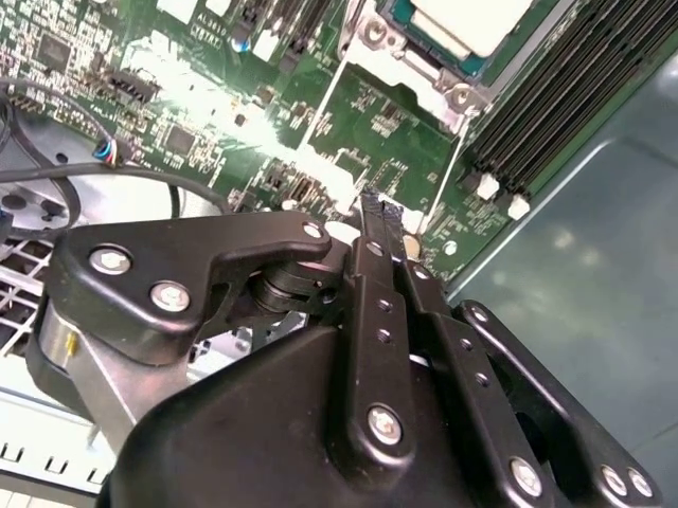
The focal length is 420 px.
the camera and the silvery cpu cover seen at (x=424, y=66) less than 400 millimeters apart? Yes or no?
Answer: yes
the camera and the point at (x=506, y=203) less than 100 millimeters apart? Yes or no?
Answer: no
the camera and the point at (x=397, y=466) less than 100 millimeters apart? Yes or no?
Answer: yes
the camera and the point at (x=125, y=74) less than 440 millimeters apart? Yes or no?
Answer: yes
the camera and the point at (x=182, y=75) less than 120 millimeters apart? Yes or no?
Answer: no
the camera and the point at (x=513, y=466) less than 100 millimeters apart? Yes or no?
Answer: yes
How far from the point at (x=182, y=75) is the silvery cpu cover seen at (x=424, y=66)?
Answer: The Euclidean distance from the silvery cpu cover seen at (x=424, y=66) to the point at (x=182, y=75) measures 103 millimeters.
